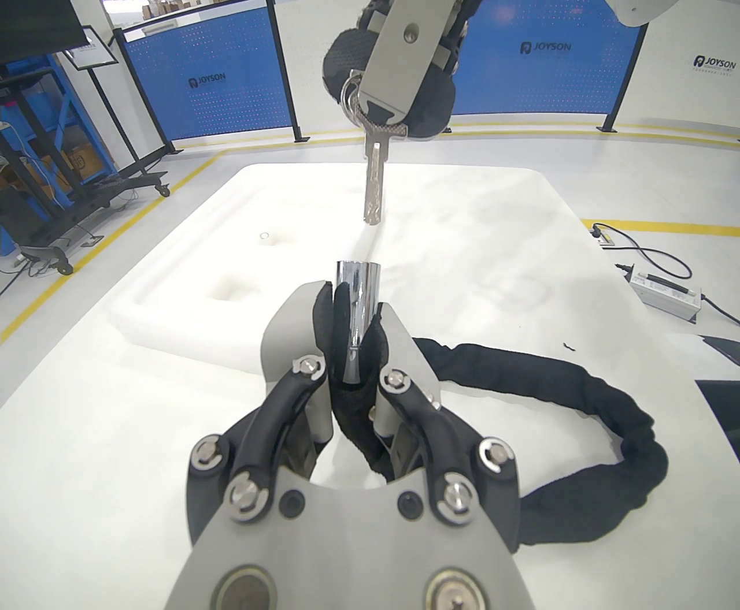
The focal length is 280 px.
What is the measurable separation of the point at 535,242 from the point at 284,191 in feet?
1.148

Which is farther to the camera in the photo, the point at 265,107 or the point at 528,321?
the point at 265,107

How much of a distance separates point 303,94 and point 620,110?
9.585 feet

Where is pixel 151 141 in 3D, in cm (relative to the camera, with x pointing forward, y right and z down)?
(280.0, -216.2, -180.6)

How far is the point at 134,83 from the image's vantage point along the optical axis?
2515 millimetres

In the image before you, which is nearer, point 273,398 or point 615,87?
point 273,398

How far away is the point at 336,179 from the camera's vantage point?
50.8cm

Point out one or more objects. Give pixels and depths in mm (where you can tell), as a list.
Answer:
- white foam tray [174, 324]: 223 mm
- lock [359, 289]: 115 mm
- ring [350, 94]
- key [373, 184]: 117 mm

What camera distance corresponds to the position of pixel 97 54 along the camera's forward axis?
1848mm

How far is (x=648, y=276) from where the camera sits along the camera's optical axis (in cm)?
98.4

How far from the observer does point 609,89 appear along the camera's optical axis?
6.877 feet

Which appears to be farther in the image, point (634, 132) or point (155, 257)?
point (634, 132)

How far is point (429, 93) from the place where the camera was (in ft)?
0.364

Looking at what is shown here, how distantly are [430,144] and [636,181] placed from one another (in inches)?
59.73

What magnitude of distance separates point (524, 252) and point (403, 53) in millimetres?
312

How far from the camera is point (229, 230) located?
1.090 ft

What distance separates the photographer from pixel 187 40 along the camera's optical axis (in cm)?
223.2

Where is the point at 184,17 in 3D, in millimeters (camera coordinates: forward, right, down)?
(2126, -1461, -2523)
